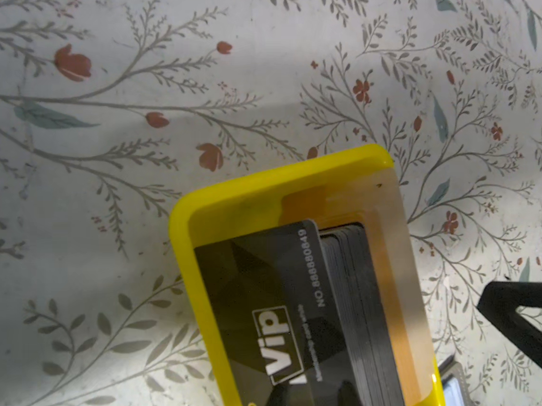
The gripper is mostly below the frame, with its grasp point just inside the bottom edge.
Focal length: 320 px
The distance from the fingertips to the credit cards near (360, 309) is 4.2 cm.
